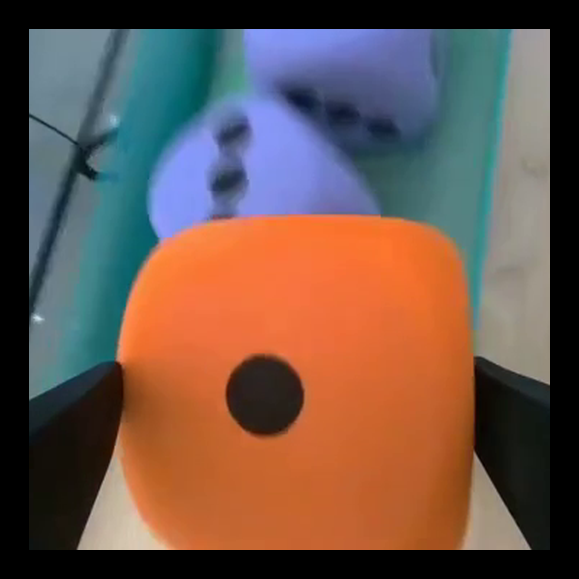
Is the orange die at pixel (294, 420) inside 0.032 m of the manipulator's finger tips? Yes
